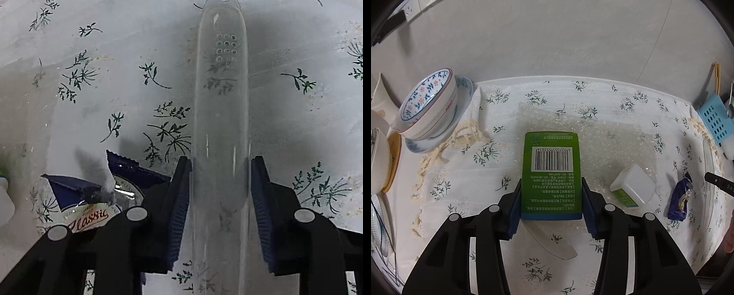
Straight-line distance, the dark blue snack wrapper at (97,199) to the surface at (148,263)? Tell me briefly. Roughly 11.4 centimeters in a straight line.
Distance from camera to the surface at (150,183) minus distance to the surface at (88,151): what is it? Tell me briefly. -3.4 centimeters.
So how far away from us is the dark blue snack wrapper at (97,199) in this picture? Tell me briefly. Maybe 17.4 centimeters.
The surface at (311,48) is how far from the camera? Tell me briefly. 16.7 centimeters, roughly.
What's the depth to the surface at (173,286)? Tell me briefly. I'd say 17.0 centimeters.
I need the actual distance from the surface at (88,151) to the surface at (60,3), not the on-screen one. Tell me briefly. Looks like 16.5 centimeters.
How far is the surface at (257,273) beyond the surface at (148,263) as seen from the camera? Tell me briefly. It's 8.7 centimeters deeper.
